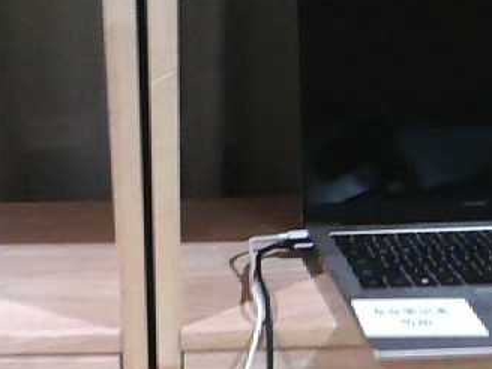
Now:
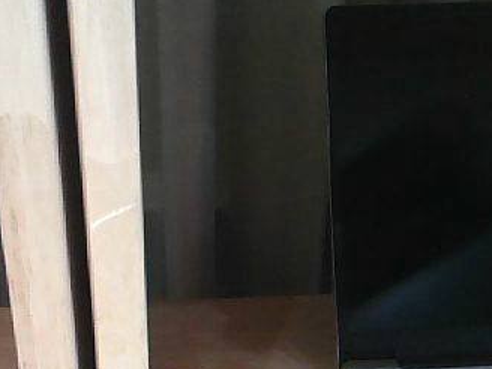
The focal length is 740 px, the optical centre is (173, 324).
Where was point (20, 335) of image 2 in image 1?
[113, 145]
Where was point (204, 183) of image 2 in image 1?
[215, 116]
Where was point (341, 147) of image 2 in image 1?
[305, 78]
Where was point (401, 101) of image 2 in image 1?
[345, 46]
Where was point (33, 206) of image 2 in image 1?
[123, 73]
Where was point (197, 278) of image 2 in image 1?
[209, 190]
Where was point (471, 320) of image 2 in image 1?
[392, 195]
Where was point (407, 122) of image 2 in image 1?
[349, 60]
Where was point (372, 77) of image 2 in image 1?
[327, 30]
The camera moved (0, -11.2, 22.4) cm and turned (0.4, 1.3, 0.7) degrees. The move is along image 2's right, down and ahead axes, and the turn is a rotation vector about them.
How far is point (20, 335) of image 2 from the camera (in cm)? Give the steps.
Same point in image 1: (113, 145)
Lens distortion: small
Corrected for the turn = (113, 145) rotated by (-0.4, -1.3, -0.7) degrees = (94, 151)
Disparity in y = 151 - 335 = -184 px
Pixels from centre = 151 - 324 = -173 px
Depth = (focal length · move down - pixels from centre · move ahead) / disparity = (740 · (-11.2) - (-173) · 22.4) / (-184) = (-8288 - (-3875.2)) / (-184) = -4412.8 / (-184) = 24.0 cm
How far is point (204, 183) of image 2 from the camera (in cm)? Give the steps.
Same point in image 1: (215, 116)
Lens distortion: small
Corrected for the turn = (215, 116) rotated by (-0.4, -1.3, -0.7) degrees = (196, 121)
Disparity in y = 121 - 183 = -62 px
Pixels from centre = 121 - 324 = -203 px
Depth = (focal length · move down - pixels from centre · move ahead) / disparity = (740 · (-11.2) - (-203) · 22.4) / (-62) = (-8288 - (-4547.2)) / (-62) = -3740.8 / (-62) = 60.3 cm
